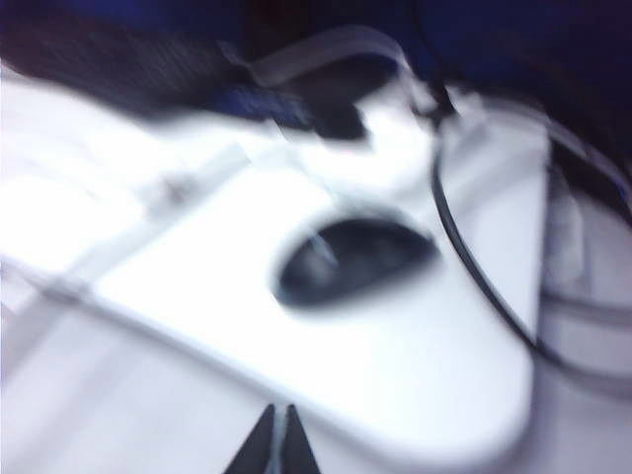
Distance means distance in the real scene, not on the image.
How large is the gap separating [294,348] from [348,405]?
0.135ft

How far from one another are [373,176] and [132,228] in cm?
17.2

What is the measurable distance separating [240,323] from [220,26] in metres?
0.511

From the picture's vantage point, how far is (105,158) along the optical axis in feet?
1.275

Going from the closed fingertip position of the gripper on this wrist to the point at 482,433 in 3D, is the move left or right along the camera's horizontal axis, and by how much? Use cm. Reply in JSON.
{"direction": "right", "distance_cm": 8.0}

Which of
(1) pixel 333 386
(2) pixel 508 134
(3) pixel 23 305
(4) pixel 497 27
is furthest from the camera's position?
(4) pixel 497 27

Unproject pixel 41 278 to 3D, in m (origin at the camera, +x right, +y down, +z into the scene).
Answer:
(-0.171, 0.027, 0.276)

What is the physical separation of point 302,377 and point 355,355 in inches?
1.18

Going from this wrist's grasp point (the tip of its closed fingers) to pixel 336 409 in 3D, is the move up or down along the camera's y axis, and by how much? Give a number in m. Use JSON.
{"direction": "down", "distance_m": 0.042}

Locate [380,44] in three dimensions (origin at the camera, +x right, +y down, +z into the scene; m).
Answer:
(0.071, -0.230, 0.543)

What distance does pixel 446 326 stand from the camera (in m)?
0.244

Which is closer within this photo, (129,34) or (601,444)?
(601,444)

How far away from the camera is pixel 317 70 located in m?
0.540

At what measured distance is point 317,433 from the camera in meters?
0.247

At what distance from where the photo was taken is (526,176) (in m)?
0.372

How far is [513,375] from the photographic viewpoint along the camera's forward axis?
22.1cm

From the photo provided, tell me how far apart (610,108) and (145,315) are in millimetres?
519

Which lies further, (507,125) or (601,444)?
(507,125)

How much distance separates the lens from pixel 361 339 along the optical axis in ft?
0.777

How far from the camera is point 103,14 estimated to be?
0.683 meters

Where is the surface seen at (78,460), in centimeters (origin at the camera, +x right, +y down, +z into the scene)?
(-12.3, 11.4, 22.8)

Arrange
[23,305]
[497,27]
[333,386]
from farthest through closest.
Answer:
[497,27], [23,305], [333,386]

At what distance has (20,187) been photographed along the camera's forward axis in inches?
13.77

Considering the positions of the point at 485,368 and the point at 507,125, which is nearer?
the point at 485,368

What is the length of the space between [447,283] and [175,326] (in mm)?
158

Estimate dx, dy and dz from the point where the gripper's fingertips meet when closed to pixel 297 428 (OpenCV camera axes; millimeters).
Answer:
(4, 0, -8)

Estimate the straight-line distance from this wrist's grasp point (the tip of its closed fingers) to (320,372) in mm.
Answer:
129
